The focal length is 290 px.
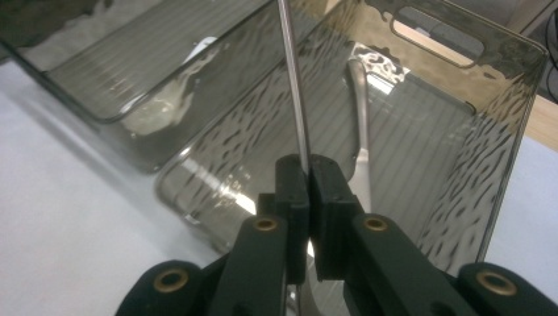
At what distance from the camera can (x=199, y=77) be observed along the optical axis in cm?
19.7

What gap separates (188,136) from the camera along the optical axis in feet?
0.765

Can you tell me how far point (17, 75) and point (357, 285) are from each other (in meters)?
0.332

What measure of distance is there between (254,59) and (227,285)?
0.226 meters

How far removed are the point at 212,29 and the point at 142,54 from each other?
0.075m

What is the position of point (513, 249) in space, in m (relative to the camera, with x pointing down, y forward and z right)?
(0.072, 0.225, 0.186)

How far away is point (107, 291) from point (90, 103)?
15.8 cm

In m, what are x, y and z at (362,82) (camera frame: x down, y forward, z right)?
(-0.073, 0.276, 0.081)

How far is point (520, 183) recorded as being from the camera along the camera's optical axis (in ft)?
0.828

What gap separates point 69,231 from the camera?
0.201 m

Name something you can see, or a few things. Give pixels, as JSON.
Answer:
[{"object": "thin metal utensil", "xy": [294, 84]}]

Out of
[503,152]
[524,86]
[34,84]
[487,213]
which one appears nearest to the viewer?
[487,213]

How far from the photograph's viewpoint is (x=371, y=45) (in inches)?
12.11

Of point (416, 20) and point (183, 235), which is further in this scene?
point (416, 20)

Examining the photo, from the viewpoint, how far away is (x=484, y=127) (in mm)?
243

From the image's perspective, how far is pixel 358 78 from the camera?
279 mm

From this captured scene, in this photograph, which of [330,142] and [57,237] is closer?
[57,237]

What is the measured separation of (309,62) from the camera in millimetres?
242
